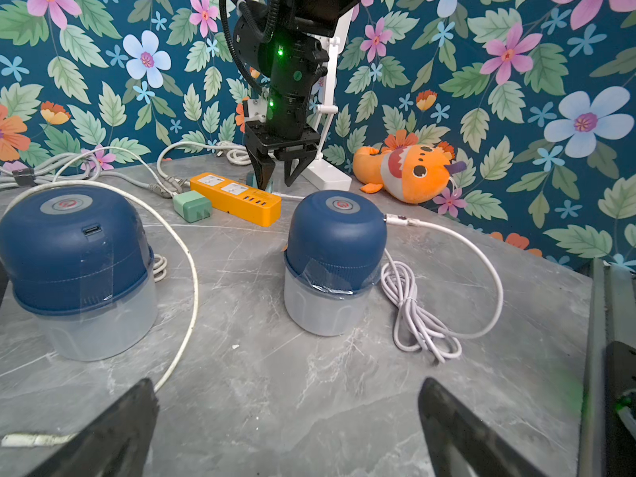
Need the farther of the orange plush toy seen at (406, 171) and point (320, 30) from the camera. -> orange plush toy seen at (406, 171)
What distance is point (289, 24) from the camera at? [inches] -> 11.3
i need the depth for point (525, 253)
[inches] -> 18.4
What depth would a depth sensor at the camera report for point (485, 40)? [inches] -> 19.1
Verify: point (88, 388) has smaller depth from the camera than point (339, 90). -> Yes
Quick one: depth of point (321, 218)? [inches] -> 8.4
